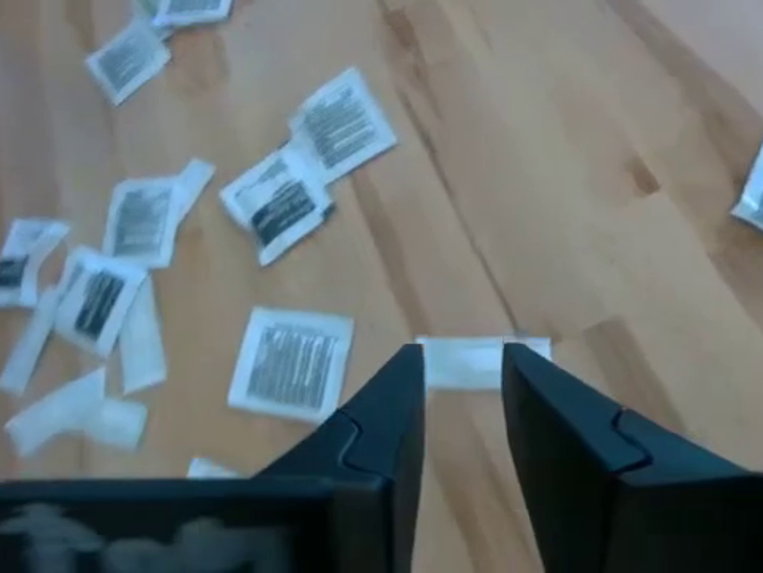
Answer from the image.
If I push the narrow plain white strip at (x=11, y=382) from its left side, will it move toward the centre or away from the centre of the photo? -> Toward the centre.
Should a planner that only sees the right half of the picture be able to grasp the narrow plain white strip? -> No.
